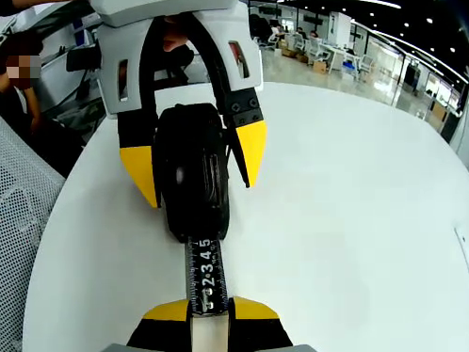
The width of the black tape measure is 0.9 inches.
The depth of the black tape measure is 4.6 inches.
